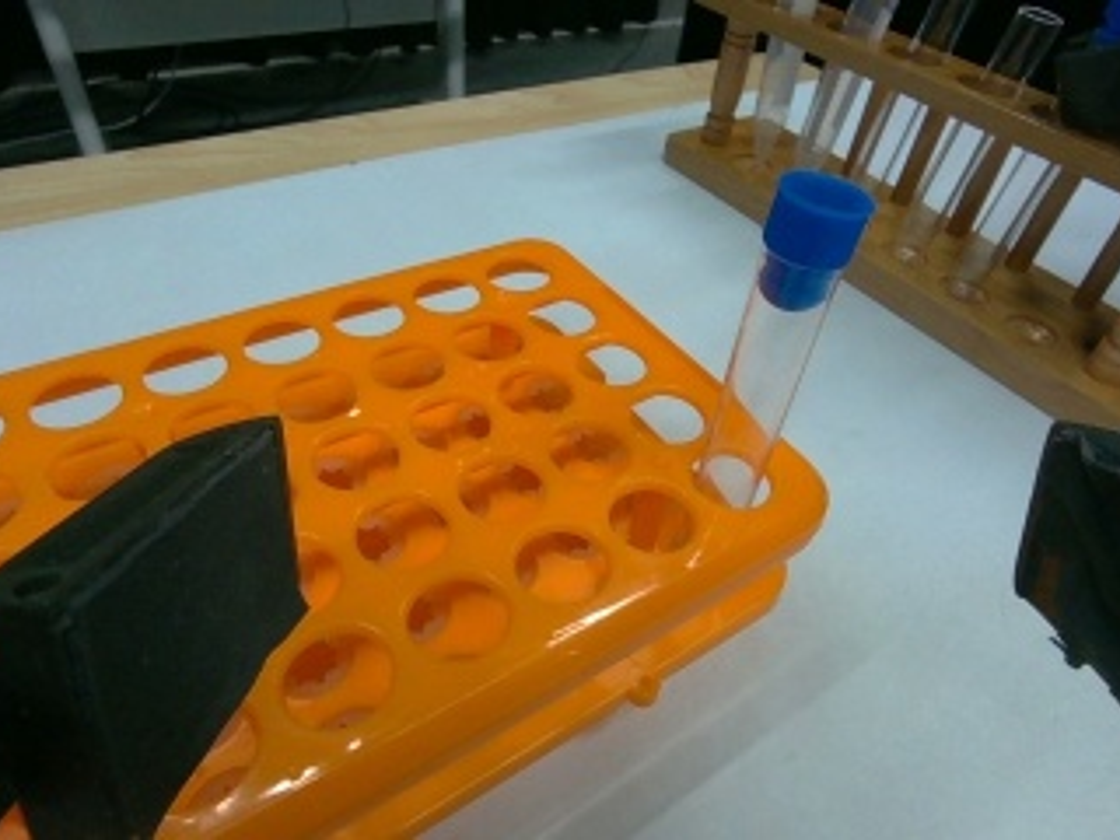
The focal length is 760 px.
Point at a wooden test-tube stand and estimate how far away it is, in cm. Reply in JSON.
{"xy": [1086, 358], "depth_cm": 27.7}
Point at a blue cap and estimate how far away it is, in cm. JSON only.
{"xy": [824, 208], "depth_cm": 12.0}
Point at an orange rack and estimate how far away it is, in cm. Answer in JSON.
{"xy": [530, 568], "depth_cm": 15.0}
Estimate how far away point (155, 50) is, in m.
1.745
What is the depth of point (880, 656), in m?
0.195
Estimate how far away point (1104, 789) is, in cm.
17.5
